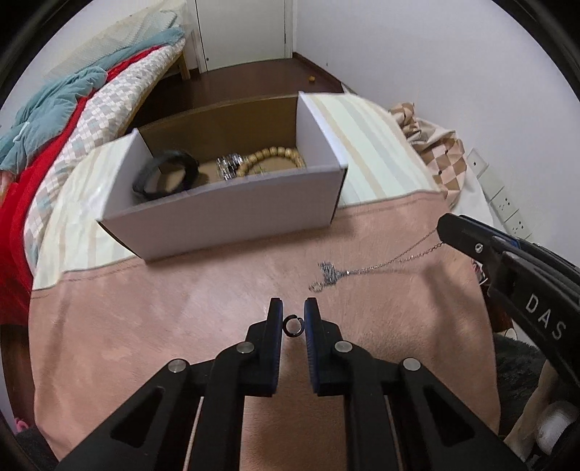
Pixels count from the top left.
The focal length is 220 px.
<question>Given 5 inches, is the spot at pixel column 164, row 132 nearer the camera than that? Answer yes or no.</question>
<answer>no</answer>
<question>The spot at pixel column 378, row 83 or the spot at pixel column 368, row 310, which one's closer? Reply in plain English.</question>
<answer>The spot at pixel column 368, row 310, by the look of it.</answer>
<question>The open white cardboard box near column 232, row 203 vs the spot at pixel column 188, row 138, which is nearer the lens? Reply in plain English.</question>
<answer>the open white cardboard box near column 232, row 203</answer>
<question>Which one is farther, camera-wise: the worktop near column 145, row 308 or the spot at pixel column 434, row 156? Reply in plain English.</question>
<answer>The spot at pixel column 434, row 156 is more distant.</answer>
